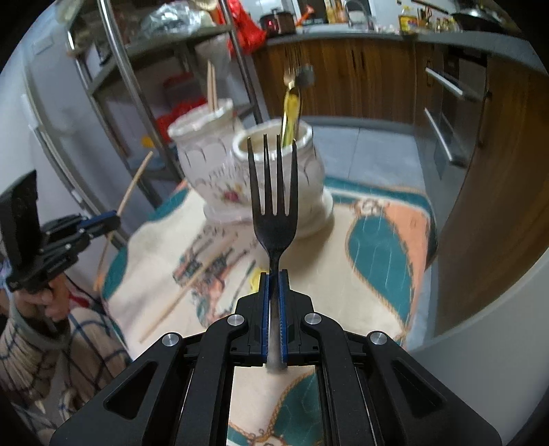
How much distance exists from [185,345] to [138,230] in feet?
1.190

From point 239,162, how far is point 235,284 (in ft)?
0.441

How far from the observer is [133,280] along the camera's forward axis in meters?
0.269

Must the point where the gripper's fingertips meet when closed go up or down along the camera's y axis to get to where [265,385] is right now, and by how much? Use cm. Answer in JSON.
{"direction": "down", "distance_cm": 10.8}

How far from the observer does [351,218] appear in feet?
0.848

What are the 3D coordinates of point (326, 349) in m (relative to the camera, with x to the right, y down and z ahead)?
(0.018, 0.042, 0.063)

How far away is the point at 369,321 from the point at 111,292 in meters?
0.373

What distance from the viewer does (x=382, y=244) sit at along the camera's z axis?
22.1 cm

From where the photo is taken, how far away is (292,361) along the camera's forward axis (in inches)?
2.69

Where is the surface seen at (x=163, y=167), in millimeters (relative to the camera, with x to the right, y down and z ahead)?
(-364, -193, 604)

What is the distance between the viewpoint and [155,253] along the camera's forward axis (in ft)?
0.971

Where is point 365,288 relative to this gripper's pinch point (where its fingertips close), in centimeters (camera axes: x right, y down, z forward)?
(9.1, 2.6, 6.5)

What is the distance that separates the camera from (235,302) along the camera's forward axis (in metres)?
0.219

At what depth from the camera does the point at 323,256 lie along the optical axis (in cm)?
23.3

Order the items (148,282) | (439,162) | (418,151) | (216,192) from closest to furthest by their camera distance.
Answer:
(216,192) < (148,282) < (439,162) < (418,151)

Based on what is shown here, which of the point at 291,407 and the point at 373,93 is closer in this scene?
the point at 291,407

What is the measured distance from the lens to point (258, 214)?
0.127 meters

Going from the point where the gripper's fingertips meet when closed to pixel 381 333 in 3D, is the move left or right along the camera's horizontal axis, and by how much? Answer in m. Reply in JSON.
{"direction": "right", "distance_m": 0.040}

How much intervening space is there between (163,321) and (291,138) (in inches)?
10.26

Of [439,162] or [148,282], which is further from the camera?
[439,162]

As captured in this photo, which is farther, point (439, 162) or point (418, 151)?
point (418, 151)

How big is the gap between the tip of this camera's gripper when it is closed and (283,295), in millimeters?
32

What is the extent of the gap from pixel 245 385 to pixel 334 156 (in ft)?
4.349

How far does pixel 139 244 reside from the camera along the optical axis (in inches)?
12.57

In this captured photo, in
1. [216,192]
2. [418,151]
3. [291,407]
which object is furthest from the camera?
[418,151]

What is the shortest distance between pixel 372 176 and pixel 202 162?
109.1cm

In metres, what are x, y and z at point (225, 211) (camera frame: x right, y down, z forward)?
(-0.065, -0.020, 0.273)
